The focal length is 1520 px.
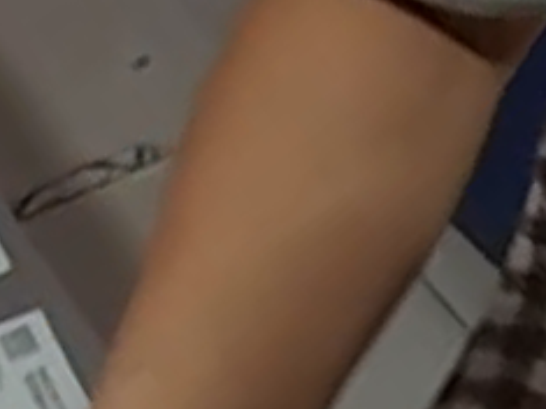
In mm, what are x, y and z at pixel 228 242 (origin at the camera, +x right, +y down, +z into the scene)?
(-11, 9, 361)

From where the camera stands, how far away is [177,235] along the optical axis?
36.3 cm

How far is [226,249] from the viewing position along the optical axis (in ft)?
1.180

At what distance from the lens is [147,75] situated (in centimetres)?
176.7

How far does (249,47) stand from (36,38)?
53.68 inches

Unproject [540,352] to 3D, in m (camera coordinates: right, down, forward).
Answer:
(0.046, 0.026, 0.274)

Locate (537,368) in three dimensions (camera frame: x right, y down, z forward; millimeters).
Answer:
(46, 29, 276)

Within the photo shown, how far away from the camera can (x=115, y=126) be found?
1.752 m

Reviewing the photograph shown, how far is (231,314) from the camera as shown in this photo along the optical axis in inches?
13.73

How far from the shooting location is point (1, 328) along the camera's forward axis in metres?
0.573

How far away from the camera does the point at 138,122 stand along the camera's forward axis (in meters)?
1.755

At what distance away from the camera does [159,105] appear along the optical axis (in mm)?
1763

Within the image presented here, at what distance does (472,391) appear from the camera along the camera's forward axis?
0.924ft
